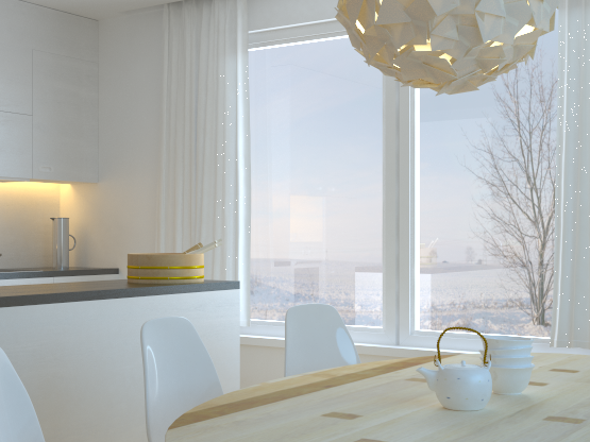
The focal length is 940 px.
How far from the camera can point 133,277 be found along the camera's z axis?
4491 mm

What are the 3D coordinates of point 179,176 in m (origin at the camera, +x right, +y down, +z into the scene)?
(-0.76, -0.29, 6.13)

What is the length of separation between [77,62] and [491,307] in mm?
3299

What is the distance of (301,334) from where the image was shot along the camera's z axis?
3.74 metres

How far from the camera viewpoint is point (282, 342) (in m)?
5.71

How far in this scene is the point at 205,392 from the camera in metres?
3.22

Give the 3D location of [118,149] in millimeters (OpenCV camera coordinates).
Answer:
(-1231, -500, 6534)

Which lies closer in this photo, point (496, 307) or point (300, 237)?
point (496, 307)

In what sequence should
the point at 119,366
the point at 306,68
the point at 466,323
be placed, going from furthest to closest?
the point at 306,68 → the point at 466,323 → the point at 119,366

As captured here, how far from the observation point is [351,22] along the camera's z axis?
8.65 feet

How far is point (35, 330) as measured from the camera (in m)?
3.57

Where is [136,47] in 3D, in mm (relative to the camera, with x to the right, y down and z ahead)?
(-1088, -1193, 6453)

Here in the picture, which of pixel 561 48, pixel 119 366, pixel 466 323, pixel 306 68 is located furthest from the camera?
pixel 306 68

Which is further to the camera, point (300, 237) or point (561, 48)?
point (300, 237)

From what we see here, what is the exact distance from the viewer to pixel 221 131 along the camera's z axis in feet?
19.5

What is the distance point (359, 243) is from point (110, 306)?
6.74ft

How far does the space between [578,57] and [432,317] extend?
1.61 metres

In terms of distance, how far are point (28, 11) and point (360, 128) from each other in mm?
2343

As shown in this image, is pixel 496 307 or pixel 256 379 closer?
pixel 496 307

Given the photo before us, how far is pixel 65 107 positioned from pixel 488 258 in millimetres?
3052

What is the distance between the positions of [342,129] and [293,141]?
1.16ft

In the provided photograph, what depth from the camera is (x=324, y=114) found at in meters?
5.73

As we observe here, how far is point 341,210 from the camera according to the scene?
5.66 m
